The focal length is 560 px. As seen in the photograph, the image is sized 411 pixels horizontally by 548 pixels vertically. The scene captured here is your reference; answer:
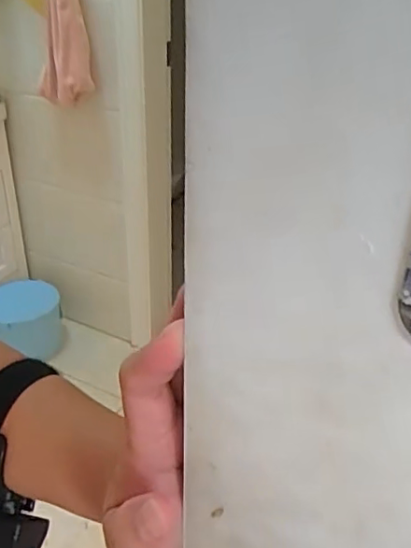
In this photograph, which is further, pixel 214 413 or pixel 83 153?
pixel 83 153

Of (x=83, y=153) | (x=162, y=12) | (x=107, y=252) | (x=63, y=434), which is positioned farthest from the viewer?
(x=107, y=252)

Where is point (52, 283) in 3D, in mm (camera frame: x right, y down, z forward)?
(-520, 31, 1887)

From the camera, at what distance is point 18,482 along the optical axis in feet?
0.994

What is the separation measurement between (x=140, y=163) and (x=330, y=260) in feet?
5.139

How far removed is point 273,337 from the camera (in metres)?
0.168

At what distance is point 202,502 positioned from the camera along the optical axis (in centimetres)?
22.4

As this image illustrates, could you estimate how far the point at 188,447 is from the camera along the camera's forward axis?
0.211 meters

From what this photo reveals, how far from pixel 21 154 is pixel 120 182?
1.083 feet

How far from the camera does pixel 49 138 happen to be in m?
1.680

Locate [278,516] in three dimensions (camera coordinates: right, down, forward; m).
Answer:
(0.027, 0.089, 0.206)

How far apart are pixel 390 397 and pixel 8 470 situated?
22.6 centimetres

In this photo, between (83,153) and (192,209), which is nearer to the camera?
(192,209)

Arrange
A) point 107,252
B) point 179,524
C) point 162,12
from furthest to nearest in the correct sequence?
point 107,252
point 162,12
point 179,524

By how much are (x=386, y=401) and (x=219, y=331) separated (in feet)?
0.175

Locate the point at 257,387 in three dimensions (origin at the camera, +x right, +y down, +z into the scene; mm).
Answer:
(17, 37, 181)

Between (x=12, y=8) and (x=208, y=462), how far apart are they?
151.2cm

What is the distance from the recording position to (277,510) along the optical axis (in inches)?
8.04

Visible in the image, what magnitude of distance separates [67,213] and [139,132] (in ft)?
1.338

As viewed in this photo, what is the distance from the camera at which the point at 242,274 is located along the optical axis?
0.535ft

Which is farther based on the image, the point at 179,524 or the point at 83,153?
the point at 83,153

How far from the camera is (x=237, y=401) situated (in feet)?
0.620

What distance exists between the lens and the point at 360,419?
16.5 cm
